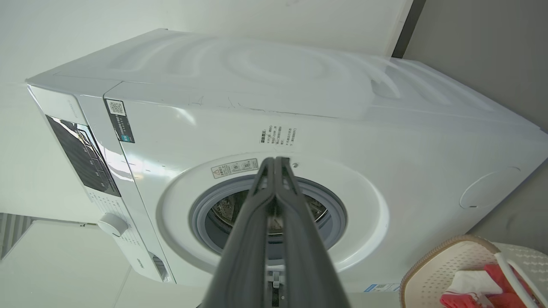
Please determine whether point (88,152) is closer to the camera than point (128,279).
Yes.
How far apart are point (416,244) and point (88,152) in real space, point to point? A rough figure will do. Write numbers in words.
Sixty-nine centimetres.
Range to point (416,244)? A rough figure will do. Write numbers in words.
Forty-nine centimetres.
